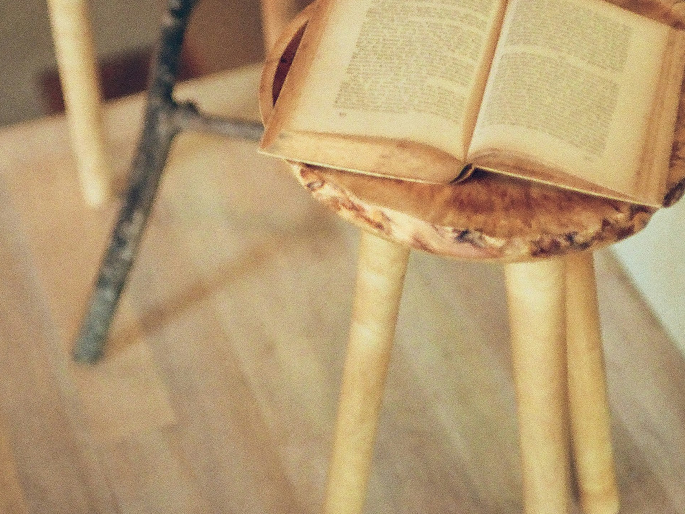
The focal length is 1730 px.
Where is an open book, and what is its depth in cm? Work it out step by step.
Location: (480, 84)
Endpoints: (290, 71), (678, 100)
Size in the image = sqrt((678 - 290)**2 + (100 - 71)**2) = 389 px
Physical size ~ 25.3 cm
Depth = focal length * physical size / size in the image = 1730 * 25.3 / 389 = 112.5 cm
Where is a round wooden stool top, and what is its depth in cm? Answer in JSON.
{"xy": [510, 198], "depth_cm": 110.0}
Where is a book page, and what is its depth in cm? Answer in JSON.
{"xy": [399, 56], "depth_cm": 114.1}
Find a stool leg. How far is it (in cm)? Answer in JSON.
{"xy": [588, 394], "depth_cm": 136.3}
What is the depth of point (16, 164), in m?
1.856
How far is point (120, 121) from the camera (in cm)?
193.3
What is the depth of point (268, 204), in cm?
179.0
